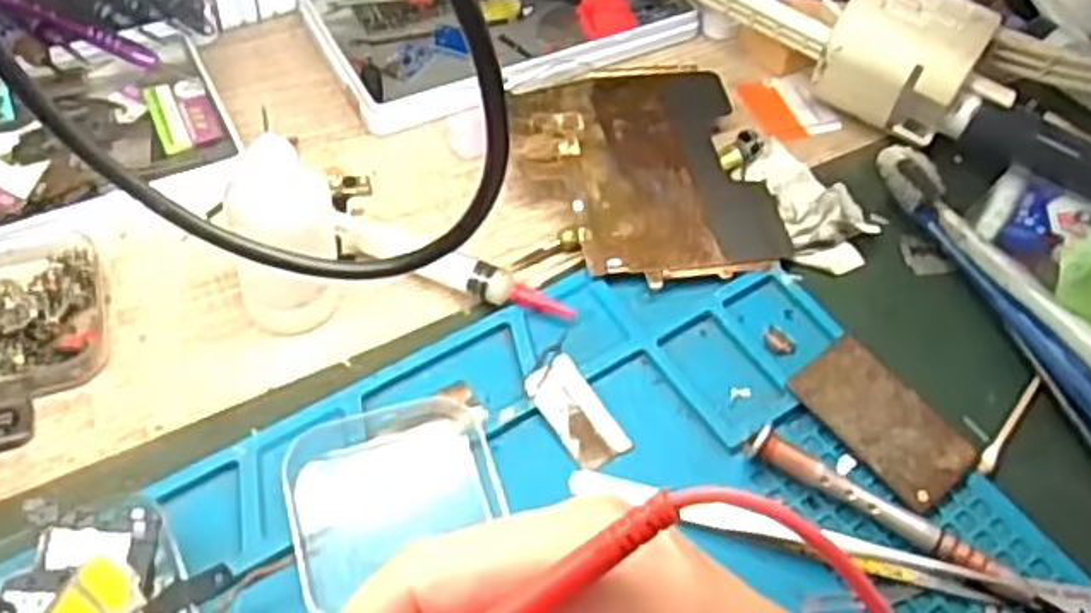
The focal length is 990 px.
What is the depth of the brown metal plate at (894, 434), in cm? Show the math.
Edges: (815, 358), (953, 489)
Real size ≈ 6.7 cm
Size in the image = √((953 - 815)² + (489 - 358)²) = 190 px
Distance from the camera = focal length × real size / size in the image = 990 × 6.7 / 190 = 34.9 cm
